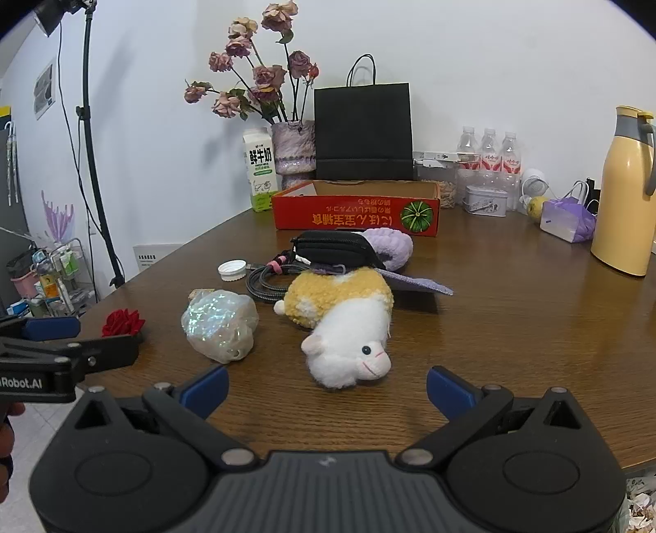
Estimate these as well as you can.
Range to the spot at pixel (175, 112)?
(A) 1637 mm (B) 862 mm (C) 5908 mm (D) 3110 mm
(B) 862 mm
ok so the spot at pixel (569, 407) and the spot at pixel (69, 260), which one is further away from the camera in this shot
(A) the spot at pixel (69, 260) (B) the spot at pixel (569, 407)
(A) the spot at pixel (69, 260)
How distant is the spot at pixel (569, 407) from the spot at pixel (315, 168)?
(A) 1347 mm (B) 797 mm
(B) 797 mm
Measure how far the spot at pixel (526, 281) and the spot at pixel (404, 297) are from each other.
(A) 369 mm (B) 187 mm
(B) 187 mm
